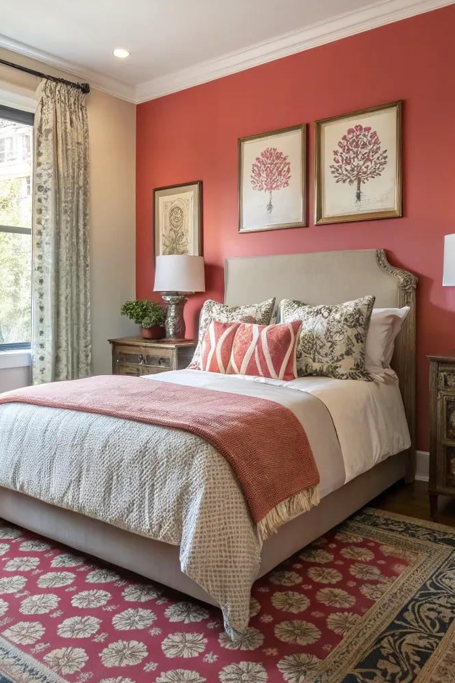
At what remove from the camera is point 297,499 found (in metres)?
2.13

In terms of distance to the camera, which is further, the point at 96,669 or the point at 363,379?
the point at 363,379

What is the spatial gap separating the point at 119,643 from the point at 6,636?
1.25 feet

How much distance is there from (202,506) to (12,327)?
9.77ft

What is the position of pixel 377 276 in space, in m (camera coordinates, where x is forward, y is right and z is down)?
(3.49, 0.95, -0.42)

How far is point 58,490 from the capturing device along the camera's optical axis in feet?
7.44

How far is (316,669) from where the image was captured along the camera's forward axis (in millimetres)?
1721

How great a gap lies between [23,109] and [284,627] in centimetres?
391

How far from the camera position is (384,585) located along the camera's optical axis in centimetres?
221

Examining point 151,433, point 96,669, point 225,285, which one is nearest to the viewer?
point 96,669

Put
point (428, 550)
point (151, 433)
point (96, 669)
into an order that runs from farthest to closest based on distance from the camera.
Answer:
1. point (428, 550)
2. point (151, 433)
3. point (96, 669)

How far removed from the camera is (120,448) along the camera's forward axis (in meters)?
2.09

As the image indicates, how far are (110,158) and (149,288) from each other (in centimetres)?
118

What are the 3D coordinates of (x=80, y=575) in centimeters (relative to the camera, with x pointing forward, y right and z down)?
(228, -60, 95)

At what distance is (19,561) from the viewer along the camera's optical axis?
94.6 inches

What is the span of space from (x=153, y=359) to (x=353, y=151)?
2051 millimetres

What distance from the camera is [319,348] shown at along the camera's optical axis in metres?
3.09

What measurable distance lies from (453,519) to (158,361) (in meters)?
2.24

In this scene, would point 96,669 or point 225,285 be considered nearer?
point 96,669

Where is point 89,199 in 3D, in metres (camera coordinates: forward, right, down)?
(4.48, -1.13, -1.17)

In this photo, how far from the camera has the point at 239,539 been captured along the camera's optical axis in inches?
72.1

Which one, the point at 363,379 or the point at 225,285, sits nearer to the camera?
the point at 363,379

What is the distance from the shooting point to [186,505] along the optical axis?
187cm
